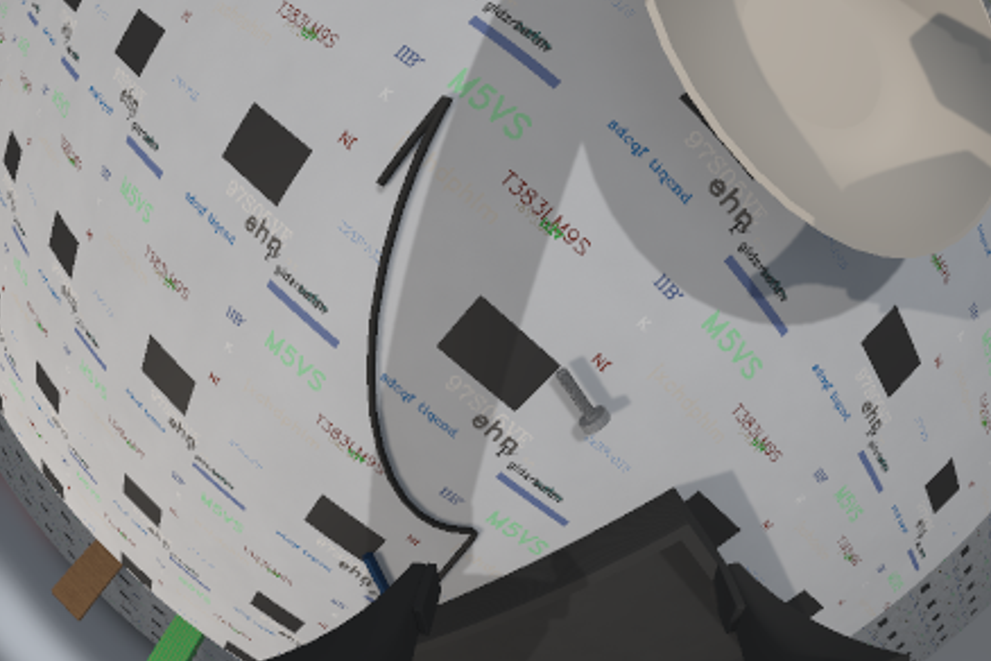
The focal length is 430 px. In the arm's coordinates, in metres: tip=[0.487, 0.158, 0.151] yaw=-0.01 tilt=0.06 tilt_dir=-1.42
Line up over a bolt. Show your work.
Bolt: at (591, 415)
Where the gripper would land: (565, 385)
Offset right in the image ≈ 0.011 m
Offset up in the image ≈ -0.010 m
Image right, in the arm's axes = (cos(yaw), sin(yaw)) = (cos(-0.01), sin(-0.01)) = (1.000, -0.010)
Image up, in the arm's axes = (-sin(yaw), cos(yaw)) = (0.010, 1.000)
Move = offset right * image right + offset up * image up = 0.011 * (1.000, -0.010) + (-0.010) * (0.010, 1.000) = (0.011, -0.010) m
New position = tip + move = (0.487, 0.158) + (0.011, -0.010) = (0.498, 0.148) m
Length of the move = sqrt(0.011^2 + (-0.010)^2) = 0.015 m
Lined up to begin with (within 0.02 m)? 0.015 < 0.02, so yes
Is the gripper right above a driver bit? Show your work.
Driver bit: at (376, 571)
Where the gripper would land: (565, 385)
Offset right in the image ≈ -0.114 m
Offset up in the image ≈ -0.125 m
Image right, in the arm's axes = (cos(yaw), sin(yaw)) = (cos(-0.01), sin(-0.01)) = (1.000, -0.010)
Image up, in the arm's axes = (-sin(yaw), cos(yaw)) = (0.010, 1.000)
Move = offset right * image right + offset up * image up = -0.114 * (1.000, -0.010) + (-0.125) * (0.010, 1.000) = (-0.115, -0.124) m
New position = tip + move = (0.487, 0.158) + (-0.115, -0.124) = (0.372, 0.034) m
Length of the move = sqrt((-0.115)^2 + (-0.124)^2) = 0.169 m
Lined up (within 0.02 m)? 0.169 >= 0.02, so no
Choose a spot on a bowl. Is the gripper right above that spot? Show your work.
Bowl: at (845, 89)
Where the gripper would land: (565, 385)
Offset right in the image ≈ 0.124 m
Offset up in the image ≈ 0.152 m
Image right, in the arm's axes = (cos(yaw), sin(yaw)) = (cos(-0.01), sin(-0.01)) = (1.000, -0.010)
Image up, in the arm's axes = (-sin(yaw), cos(yaw)) = (0.010, 1.000)
Move = offset right * image right + offset up * image up = 0.124 * (1.000, -0.010) + 0.152 * (0.010, 1.000) = (0.126, 0.151) m
New position = tip + move = (0.487, 0.158) + (0.126, 0.151) = (0.613, 0.309) m
Length of the move = sqrt(0.126^2 + 0.151^2) = 0.197 m
Lined up (within 0.02 m)? 0.197 >= 0.02, so no
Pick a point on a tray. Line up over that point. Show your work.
Tray: at (587, 639)
Where the gripper would land: (565, 385)
Offset right in the image ≈ 0.022 m
Offset up in the image ≈ -0.193 m
Image right, in the arm's axes = (cos(yaw), sin(yaw)) = (cos(-0.01), sin(-0.01)) = (1.000, -0.010)
Image up, in the arm's axes = (-sin(yaw), cos(yaw)) = (0.010, 1.000)
Move = offset right * image right + offset up * image up = 0.022 * (1.000, -0.010) + (-0.193) * (0.010, 1.000) = (0.020, -0.193) m
New position = tip + move = (0.487, 0.158) + (0.020, -0.193) = (0.507, -0.035) m
Length of the move = sqrt(0.020^2 + (-0.193)^2) = 0.194 m
Lined up to begin with (within 0.02 m)? 0.194 >= 0.02, so no
